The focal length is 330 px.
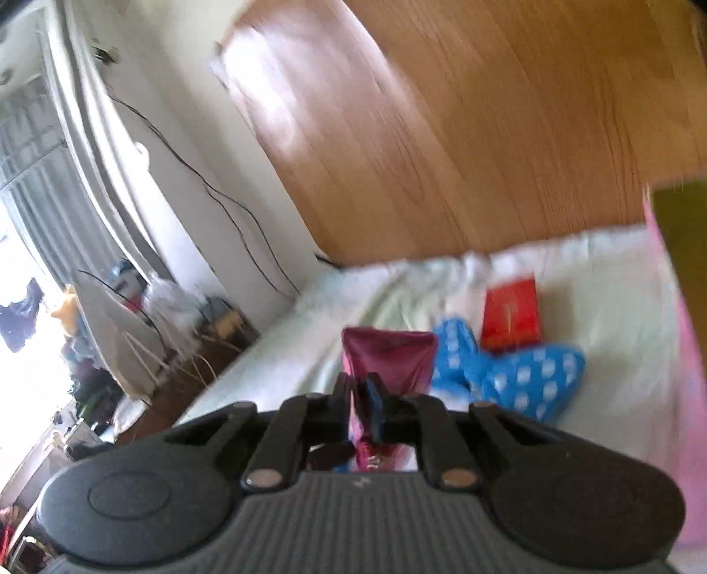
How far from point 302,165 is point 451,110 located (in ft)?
0.98

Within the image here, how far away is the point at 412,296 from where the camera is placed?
17.15 inches

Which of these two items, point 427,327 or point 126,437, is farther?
point 126,437

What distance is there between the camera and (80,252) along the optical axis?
1.37 m

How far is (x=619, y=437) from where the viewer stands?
14.1 cm

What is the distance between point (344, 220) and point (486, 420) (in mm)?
530

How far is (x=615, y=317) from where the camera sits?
0.21 meters

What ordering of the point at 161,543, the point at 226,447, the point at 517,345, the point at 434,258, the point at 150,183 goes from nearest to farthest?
the point at 161,543, the point at 226,447, the point at 517,345, the point at 434,258, the point at 150,183

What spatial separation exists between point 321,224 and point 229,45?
0.41m

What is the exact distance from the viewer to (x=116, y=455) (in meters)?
0.05

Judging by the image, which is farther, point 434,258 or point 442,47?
point 434,258

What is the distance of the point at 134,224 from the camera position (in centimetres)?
89.6

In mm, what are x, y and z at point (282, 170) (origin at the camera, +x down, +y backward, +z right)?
(-255, -581, -146)

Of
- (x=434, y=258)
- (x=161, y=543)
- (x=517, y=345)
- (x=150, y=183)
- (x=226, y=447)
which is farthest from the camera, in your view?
(x=150, y=183)

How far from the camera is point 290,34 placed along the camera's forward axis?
360mm

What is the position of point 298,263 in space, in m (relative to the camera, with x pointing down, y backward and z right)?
(-0.094, -0.758, -0.142)

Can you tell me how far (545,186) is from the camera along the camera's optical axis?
0.33 metres

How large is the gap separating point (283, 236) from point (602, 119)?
653 millimetres

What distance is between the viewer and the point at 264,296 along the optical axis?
80.3 cm

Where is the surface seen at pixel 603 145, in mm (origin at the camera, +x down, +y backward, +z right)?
(-173, -252, 266)

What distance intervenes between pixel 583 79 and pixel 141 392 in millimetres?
953

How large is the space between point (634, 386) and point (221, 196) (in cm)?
83.1

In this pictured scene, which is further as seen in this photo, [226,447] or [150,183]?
[150,183]
